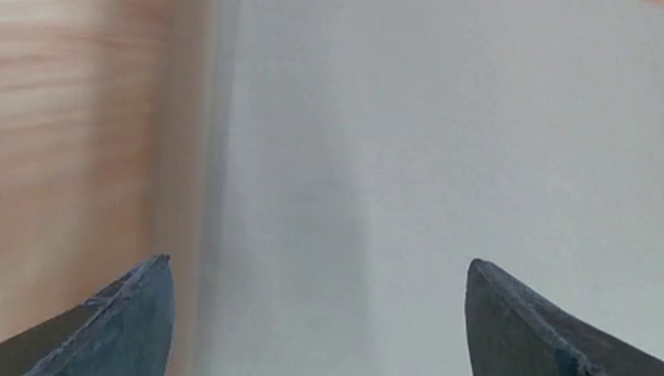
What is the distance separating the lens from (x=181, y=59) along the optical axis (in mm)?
234

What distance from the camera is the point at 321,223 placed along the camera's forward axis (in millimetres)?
215

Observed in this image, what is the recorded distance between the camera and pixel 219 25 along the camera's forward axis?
20.1 cm

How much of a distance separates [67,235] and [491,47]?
0.17 metres

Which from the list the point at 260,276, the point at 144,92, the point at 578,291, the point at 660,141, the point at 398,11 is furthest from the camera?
the point at 660,141

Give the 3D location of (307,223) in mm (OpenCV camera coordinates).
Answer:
(-8, 11, 212)

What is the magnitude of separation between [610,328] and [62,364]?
0.25 m

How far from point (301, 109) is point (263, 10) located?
3.3 cm

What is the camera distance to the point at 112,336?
10.3cm

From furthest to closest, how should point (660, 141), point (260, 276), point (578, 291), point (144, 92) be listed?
point (660, 141)
point (578, 291)
point (144, 92)
point (260, 276)

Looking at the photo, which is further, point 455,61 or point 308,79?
point 455,61

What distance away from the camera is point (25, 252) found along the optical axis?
231 mm

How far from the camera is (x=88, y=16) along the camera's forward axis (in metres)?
0.24

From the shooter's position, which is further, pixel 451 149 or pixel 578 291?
pixel 578 291

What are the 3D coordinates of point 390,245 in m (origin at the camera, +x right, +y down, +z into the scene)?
(0.020, 0.019, 0.228)

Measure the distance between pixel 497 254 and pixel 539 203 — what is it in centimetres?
2.9

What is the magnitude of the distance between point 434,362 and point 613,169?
120 mm

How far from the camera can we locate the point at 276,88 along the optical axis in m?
0.21

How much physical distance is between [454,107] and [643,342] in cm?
14.2

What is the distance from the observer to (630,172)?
0.29m

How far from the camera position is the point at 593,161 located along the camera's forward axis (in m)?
0.28

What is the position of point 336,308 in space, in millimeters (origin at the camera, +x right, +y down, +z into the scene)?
(1, 39, 216)

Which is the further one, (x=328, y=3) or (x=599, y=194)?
(x=599, y=194)
